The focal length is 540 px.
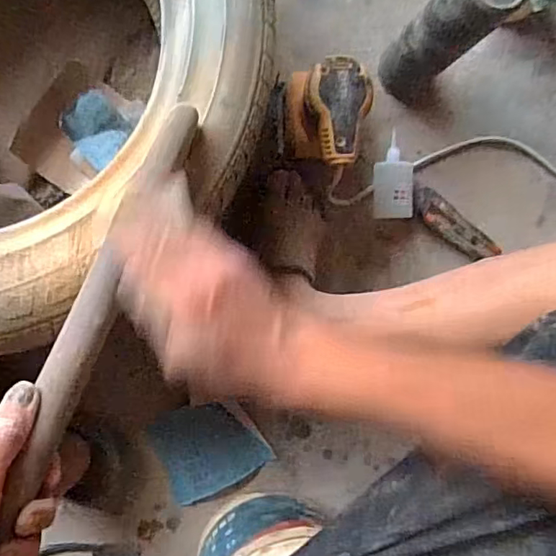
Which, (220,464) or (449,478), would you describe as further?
(220,464)

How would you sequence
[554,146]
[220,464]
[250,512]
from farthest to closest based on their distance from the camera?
[554,146] > [220,464] > [250,512]

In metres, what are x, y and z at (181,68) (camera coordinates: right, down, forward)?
(-0.084, -0.183, 0.473)

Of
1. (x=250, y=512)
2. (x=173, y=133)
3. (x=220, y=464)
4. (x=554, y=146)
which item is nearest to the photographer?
(x=173, y=133)

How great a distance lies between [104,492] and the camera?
0.62 m

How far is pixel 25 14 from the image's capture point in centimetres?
61.9

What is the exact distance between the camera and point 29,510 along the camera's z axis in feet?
0.99

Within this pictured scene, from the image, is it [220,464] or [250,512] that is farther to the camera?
[220,464]

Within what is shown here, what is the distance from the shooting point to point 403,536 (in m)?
0.37

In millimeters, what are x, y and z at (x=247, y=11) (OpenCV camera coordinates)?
(-27, -231, 474)

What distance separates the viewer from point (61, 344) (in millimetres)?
341

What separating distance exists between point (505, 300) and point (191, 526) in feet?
1.48

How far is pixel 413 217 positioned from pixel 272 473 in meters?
0.37

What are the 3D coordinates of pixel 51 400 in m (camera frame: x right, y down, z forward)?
(-0.141, 0.077, 0.327)

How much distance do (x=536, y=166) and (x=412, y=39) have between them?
256 millimetres

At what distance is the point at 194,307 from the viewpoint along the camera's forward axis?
350mm

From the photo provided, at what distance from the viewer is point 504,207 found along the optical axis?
2.485 ft

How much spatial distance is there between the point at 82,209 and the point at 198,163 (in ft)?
0.35

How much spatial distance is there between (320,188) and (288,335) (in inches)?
13.01

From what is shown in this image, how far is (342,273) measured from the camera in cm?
69.3

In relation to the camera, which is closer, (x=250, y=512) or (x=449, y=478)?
(x=449, y=478)

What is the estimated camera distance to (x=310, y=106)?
0.59 m

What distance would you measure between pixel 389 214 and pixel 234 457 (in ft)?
1.19
